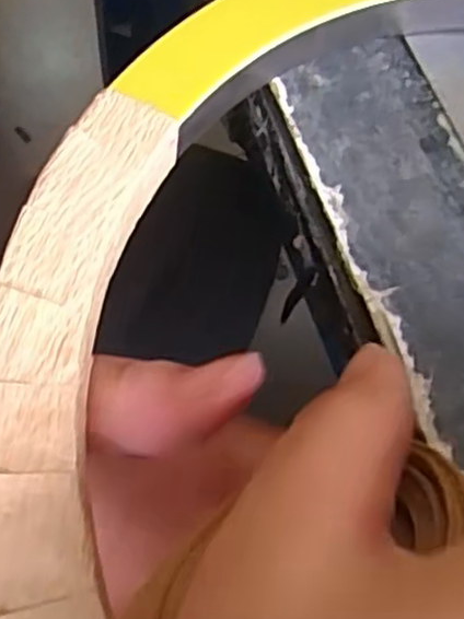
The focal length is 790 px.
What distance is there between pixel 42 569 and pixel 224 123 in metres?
0.34

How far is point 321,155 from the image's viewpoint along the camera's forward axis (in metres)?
0.18

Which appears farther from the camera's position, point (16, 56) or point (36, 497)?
point (16, 56)

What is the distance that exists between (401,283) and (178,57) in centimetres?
7.6

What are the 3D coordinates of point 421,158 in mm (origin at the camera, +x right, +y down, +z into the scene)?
(45, -36, 185)

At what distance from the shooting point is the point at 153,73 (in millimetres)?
184

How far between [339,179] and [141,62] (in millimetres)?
53

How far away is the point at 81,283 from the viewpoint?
14.9 centimetres

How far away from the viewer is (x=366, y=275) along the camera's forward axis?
17.2 cm

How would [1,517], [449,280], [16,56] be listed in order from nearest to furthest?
1. [1,517]
2. [449,280]
3. [16,56]

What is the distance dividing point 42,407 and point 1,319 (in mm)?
18

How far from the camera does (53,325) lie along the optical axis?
0.479 ft

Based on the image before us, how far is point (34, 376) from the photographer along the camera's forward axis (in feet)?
0.47

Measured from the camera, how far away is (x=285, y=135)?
0.610 feet

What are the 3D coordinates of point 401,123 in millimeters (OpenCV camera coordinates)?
(41, -46, 189)

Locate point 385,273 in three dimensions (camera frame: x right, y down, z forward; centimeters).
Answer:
(3.4, -0.8, 17.3)

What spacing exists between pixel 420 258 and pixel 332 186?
0.084ft

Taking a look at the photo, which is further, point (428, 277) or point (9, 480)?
point (428, 277)

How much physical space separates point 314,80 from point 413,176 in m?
0.03

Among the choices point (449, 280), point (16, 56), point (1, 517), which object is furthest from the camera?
point (16, 56)

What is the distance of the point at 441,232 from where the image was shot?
17.7 centimetres

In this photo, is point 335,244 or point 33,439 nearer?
point 33,439

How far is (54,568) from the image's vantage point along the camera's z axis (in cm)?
13.3
